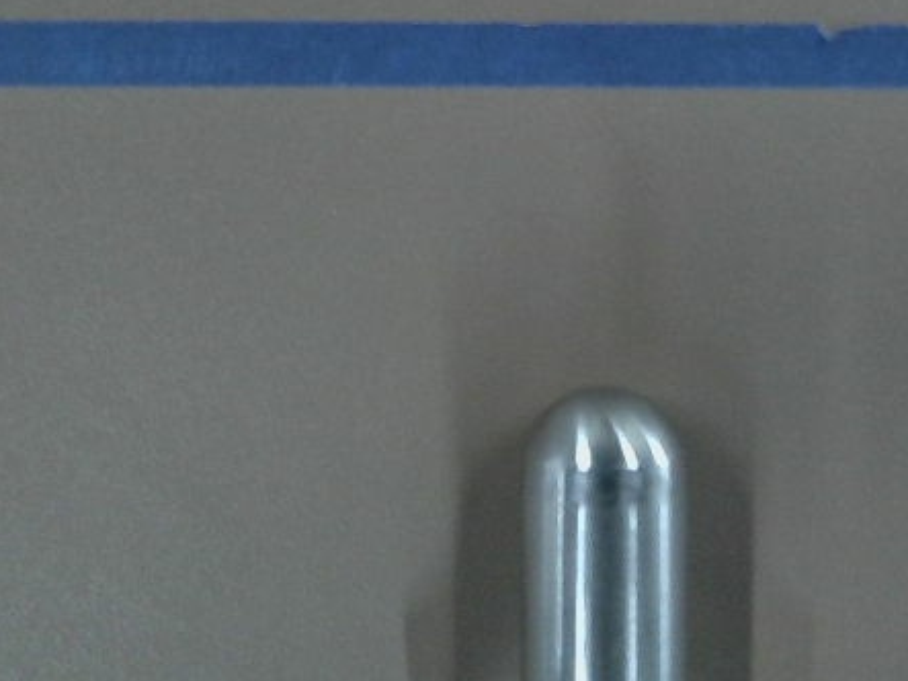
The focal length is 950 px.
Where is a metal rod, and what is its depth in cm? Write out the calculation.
Location: (605, 474)
Endpoints: (529, 558), (681, 558)
Size in pixels = 681 − 529 = 152 px
Real size ≈ 2.2 cm
Depth = focal length × real size / size in pixels = 950 × 2.2 / 152 = 13.8 cm
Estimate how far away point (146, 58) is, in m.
0.144
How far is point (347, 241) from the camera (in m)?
0.148
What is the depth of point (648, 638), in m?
0.137
